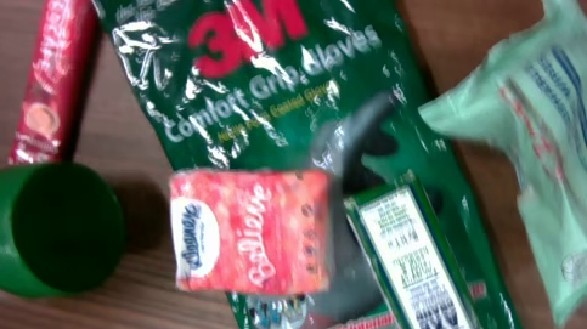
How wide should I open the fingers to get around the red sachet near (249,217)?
7.0cm

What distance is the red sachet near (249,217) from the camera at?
17.2cm

